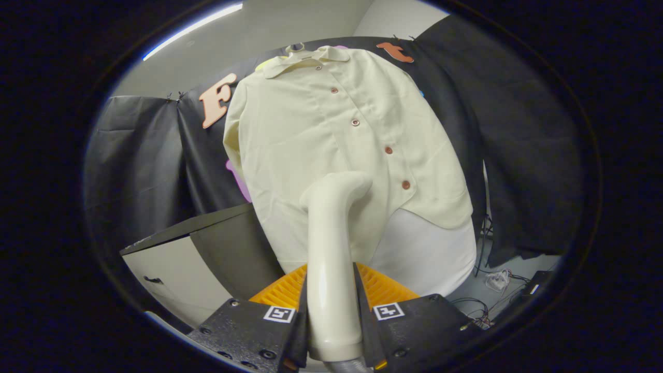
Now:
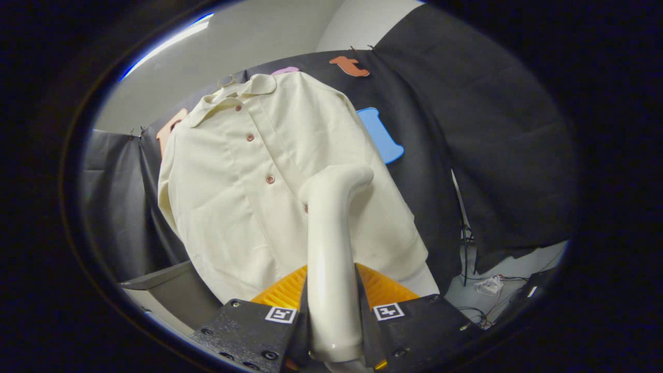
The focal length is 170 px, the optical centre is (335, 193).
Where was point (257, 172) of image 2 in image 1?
[343, 116]
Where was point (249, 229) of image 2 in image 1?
[333, 162]
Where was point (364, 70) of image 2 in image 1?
[409, 57]
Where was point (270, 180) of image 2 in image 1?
[355, 123]
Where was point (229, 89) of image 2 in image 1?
[301, 54]
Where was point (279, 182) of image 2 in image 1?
[364, 125]
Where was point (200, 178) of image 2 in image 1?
[281, 117]
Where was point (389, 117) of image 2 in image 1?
[433, 100]
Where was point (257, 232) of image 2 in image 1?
[340, 166]
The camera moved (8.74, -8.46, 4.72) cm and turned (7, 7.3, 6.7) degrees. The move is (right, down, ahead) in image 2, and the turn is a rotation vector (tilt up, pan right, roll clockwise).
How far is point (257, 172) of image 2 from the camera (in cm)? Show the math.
In image 1: (343, 116)
Lens distortion: too large to triangulate
Estimated depth ≈ 25.4 cm
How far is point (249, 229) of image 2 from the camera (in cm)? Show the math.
In image 1: (333, 162)
Lens distortion: too large to triangulate
Estimated depth ≈ 22.9 cm
